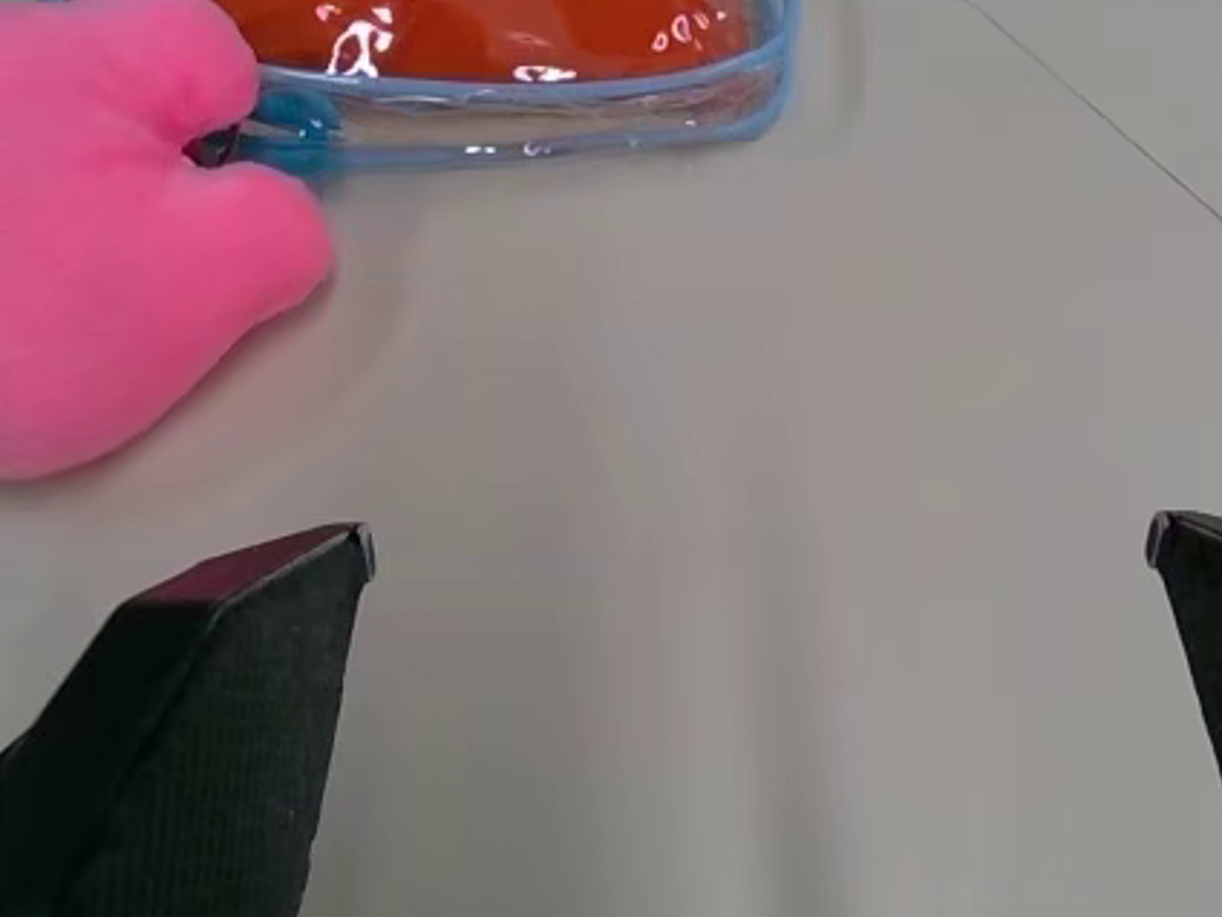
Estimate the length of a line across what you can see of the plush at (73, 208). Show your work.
Actual size ≈ 8.9 cm
Edges: (73, 4), (73, 465)
Size in the image = 465 - 4 = 461 px
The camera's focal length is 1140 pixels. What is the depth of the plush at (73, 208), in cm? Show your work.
Distance = focal length · actual size / size in the image = 1140 · 8.9 / 461 = 22.0 cm
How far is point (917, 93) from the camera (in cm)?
31.6
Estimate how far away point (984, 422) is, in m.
0.26
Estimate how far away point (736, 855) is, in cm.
20.2
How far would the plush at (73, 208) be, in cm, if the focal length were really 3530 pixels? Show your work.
Distance = focal length · actual size / size in the image = 3530 · 8.9 / 461 = 68.1 cm
